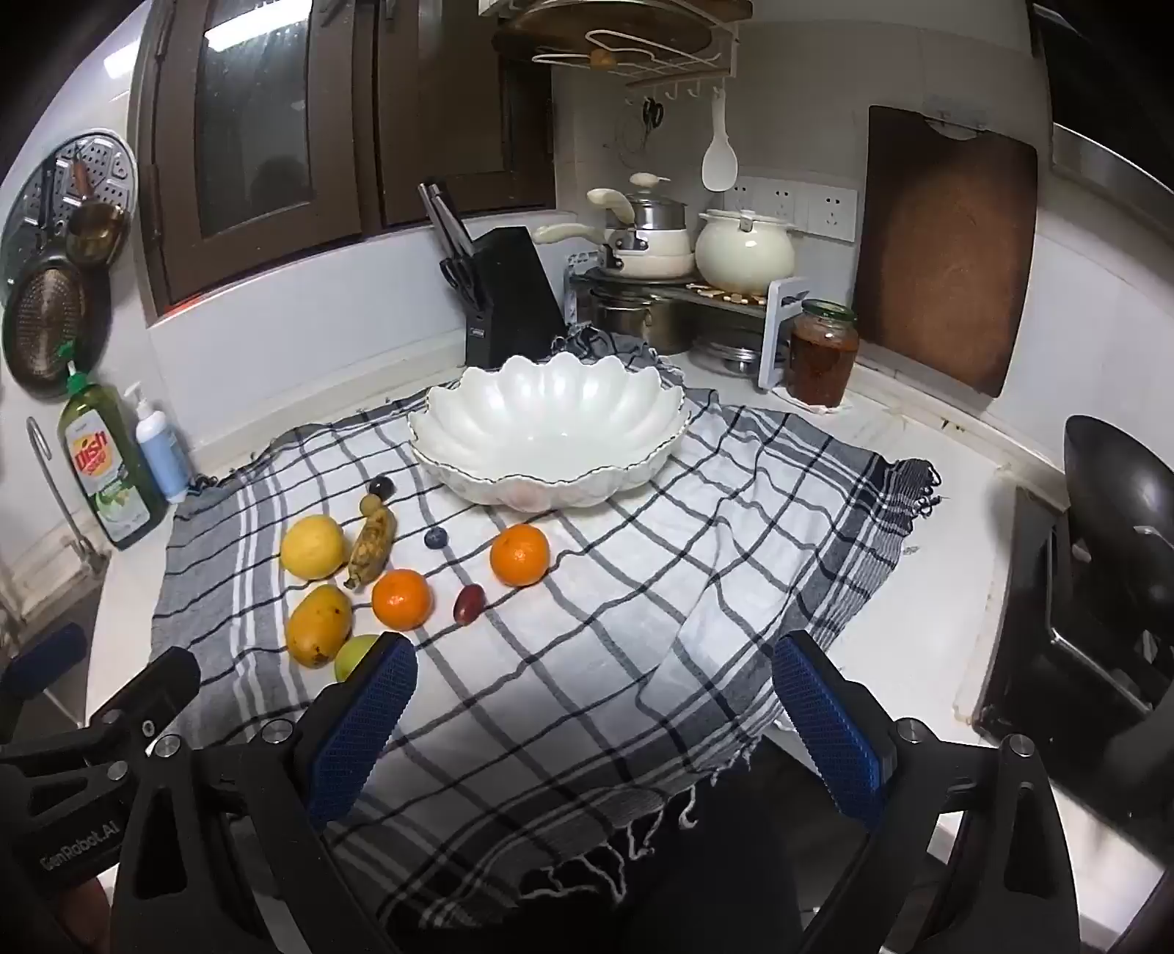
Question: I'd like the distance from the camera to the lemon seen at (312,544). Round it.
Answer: Depth: 13in.

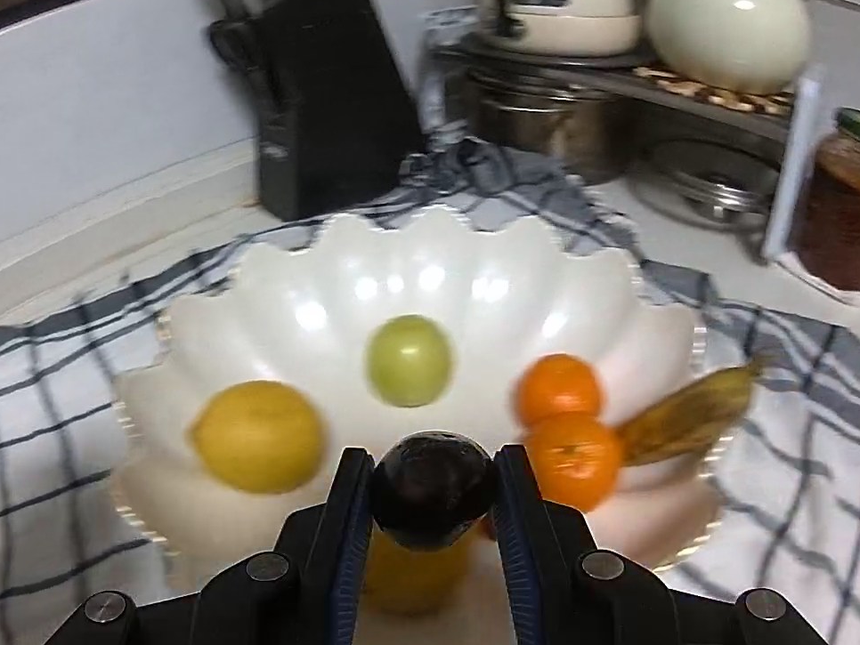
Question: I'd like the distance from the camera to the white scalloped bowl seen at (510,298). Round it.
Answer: Depth: 13in.

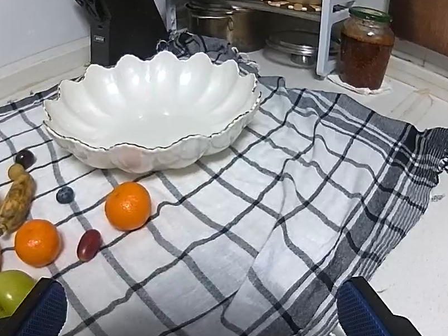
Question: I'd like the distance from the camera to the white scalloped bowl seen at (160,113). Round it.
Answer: Depth: 20in.

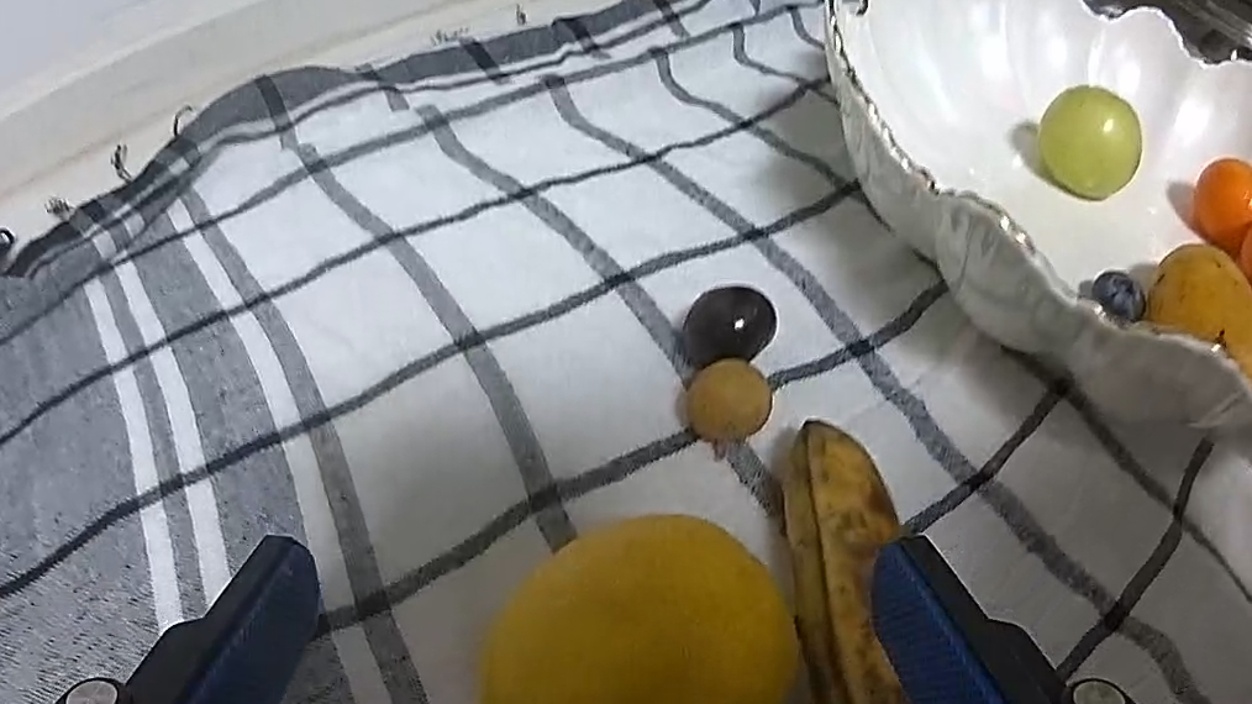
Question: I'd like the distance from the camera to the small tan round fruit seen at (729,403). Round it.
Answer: Depth: 8in.

